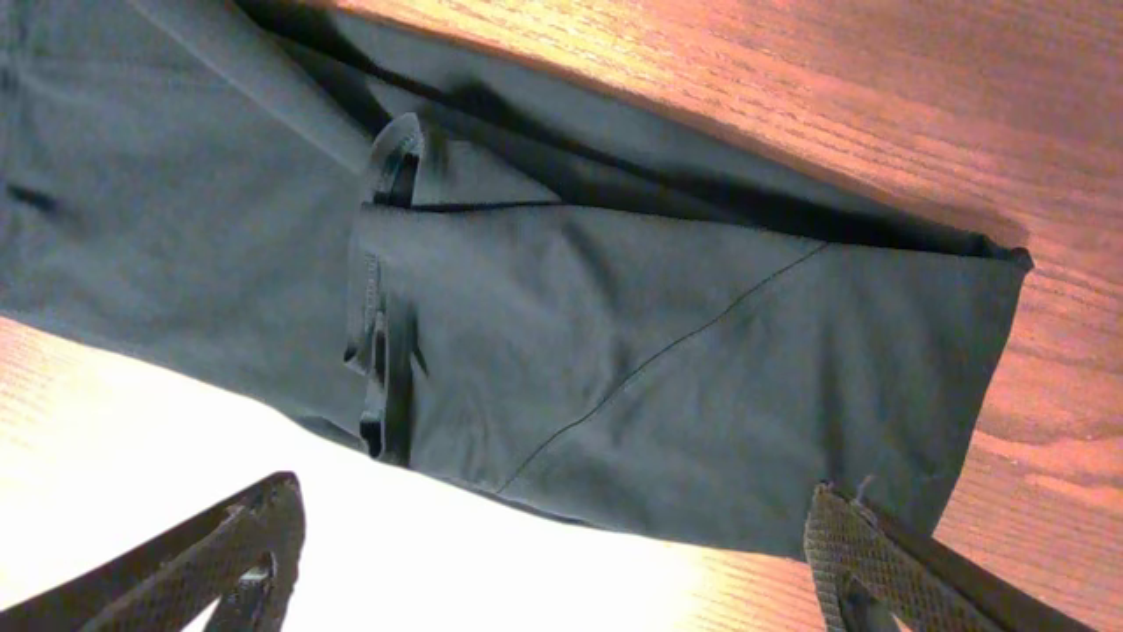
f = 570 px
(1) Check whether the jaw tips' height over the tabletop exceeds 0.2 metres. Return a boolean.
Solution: false
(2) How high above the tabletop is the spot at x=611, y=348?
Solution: 0.021 metres
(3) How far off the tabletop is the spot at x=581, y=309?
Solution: 0.022 metres
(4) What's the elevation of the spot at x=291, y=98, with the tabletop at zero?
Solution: 0.015 metres
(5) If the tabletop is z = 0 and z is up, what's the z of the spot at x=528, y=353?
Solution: 0.017 metres
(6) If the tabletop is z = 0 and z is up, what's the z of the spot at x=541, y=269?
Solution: 0.024 metres
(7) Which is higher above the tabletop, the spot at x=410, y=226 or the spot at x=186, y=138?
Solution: the spot at x=410, y=226
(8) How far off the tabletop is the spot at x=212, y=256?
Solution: 0.000 metres
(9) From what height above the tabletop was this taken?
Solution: 0.249 metres
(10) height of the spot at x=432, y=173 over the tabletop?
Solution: 0.028 metres
